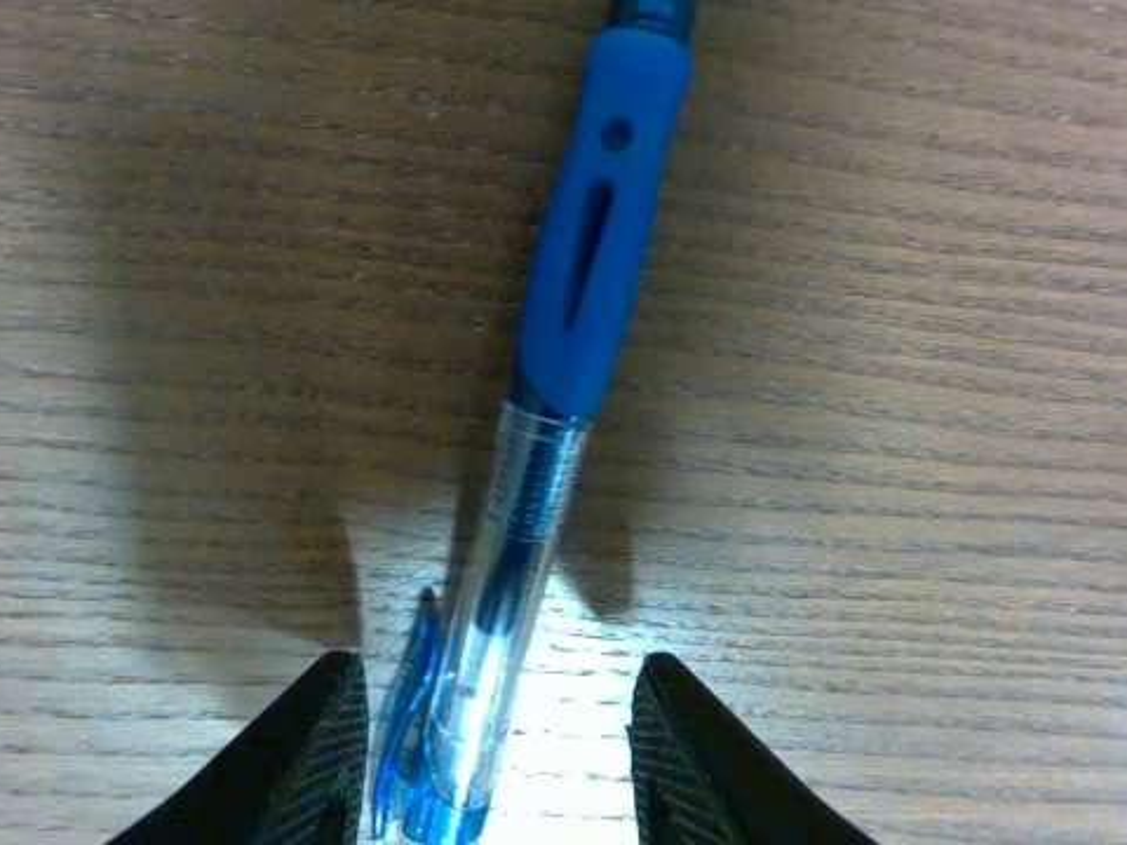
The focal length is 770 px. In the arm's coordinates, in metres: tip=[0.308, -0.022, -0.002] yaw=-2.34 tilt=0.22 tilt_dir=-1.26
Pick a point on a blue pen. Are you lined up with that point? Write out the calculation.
Blue pen: pixel (595, 231)
Where the gripper would land: (482, 676)
Error right in the image ≈ 0.011 m
Error up in the image ≈ 0.056 m
Image right, in the arm's axes = (cos(yaw), sin(yaw)) = (cos(-2.34), sin(-2.34)) = (-0.696, -0.718)
Image up, in the arm's axes = (-sin(yaw), cos(yaw)) = (0.718, -0.696)
Move = error right × image right + error up × image up = 0.011 × (-0.696, -0.718) + 0.056 × (0.718, -0.696) = (0.033, -0.047) m
New position = tip + move = (0.308, -0.022) + (0.033, -0.047) = (0.341, -0.069) m
Distance to move = √(0.033² + (-0.047)²) = 0.057 m
Lined up (within 0.02 m)? 0.057 ≥ 0.02, so no
